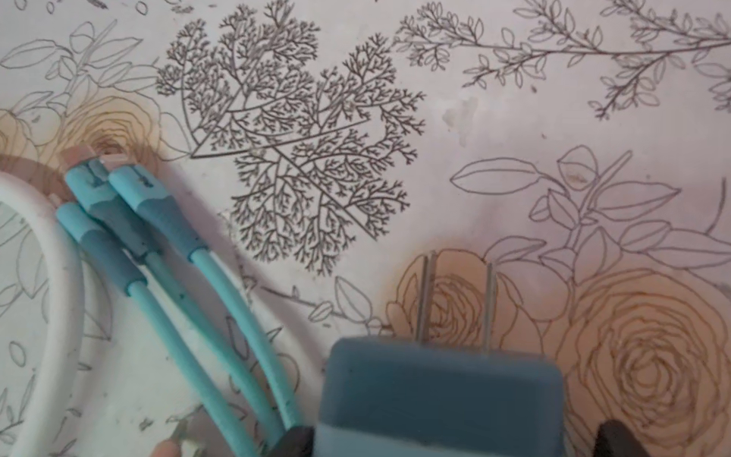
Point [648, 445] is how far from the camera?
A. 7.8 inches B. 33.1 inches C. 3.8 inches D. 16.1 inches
C.
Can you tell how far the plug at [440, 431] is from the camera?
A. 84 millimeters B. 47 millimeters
A.
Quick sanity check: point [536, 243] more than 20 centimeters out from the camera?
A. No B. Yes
A.
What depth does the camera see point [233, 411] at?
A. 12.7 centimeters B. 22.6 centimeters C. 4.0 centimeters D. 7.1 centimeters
A.
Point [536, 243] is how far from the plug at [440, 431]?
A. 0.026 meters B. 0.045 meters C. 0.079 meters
B.
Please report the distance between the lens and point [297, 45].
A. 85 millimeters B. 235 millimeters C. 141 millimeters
C.
